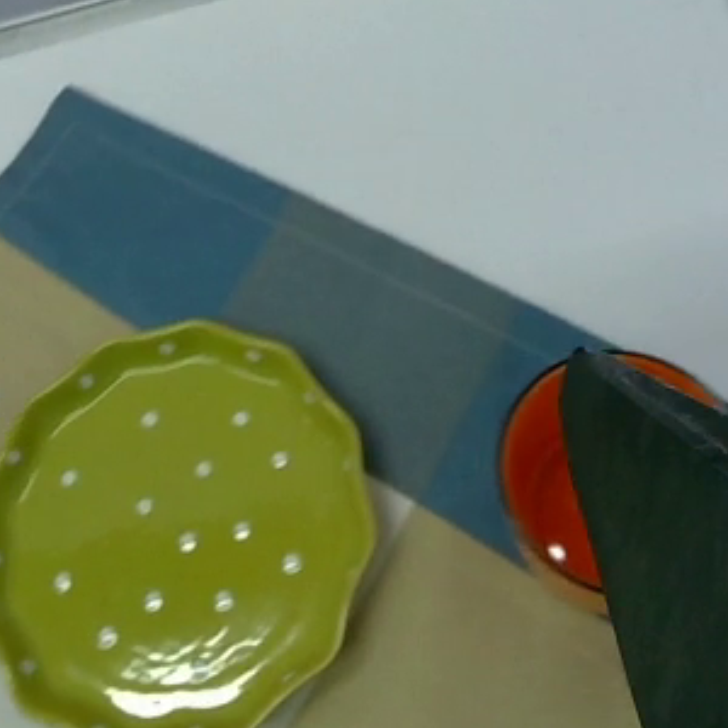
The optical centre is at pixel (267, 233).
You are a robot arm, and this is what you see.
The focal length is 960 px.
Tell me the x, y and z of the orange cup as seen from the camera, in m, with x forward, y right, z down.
0.356, 0.099, 0.083
